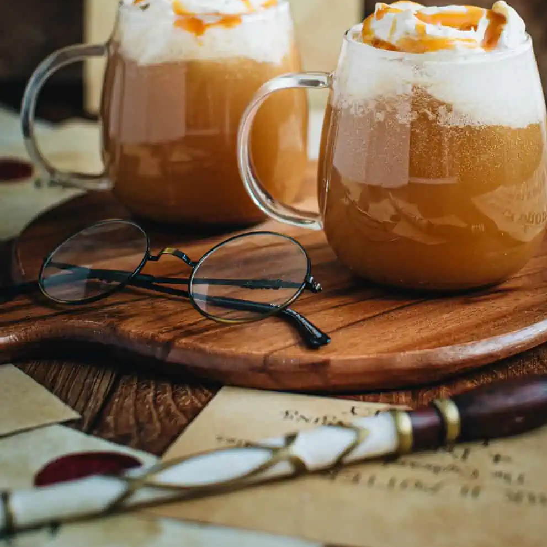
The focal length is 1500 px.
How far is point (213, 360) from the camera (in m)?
0.566
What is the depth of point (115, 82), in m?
0.664
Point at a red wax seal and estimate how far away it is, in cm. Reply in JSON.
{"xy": [84, 467], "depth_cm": 52.3}
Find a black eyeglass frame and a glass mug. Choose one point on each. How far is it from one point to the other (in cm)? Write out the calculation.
Black eyeglass frame: pixel (196, 266), depth ≈ 61.3 cm
Glass mug: pixel (423, 164), depth ≈ 58.0 cm
Offset across the image ≈ 10.1 cm
Depth offset = 61.3 - 58.0 = 3.3 cm
Distance = sqrt(offset across the image^2 + depth offset^2) = sqrt(10.1^2 + 3.3^2) = 10.6 cm
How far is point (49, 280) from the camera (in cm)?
62.4
